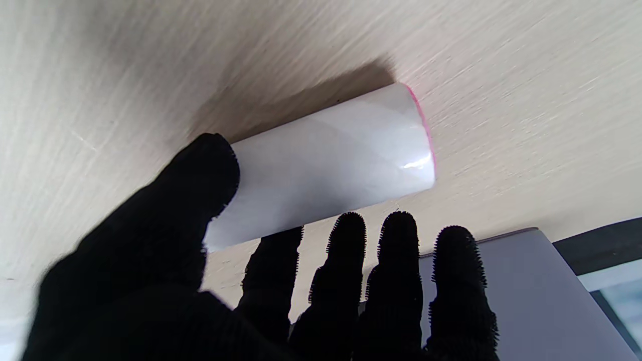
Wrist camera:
Prompt: What's the z-distance of the surface at (543, 67) from the camera in cm?
Response: Looks like 12.1 cm.

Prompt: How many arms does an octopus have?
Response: Eight arms

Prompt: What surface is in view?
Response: It is a pale, light-coloured surface with a fine, wood-like grain.

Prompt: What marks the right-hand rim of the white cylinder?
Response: A thin pink edge

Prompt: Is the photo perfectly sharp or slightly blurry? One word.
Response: Blurry

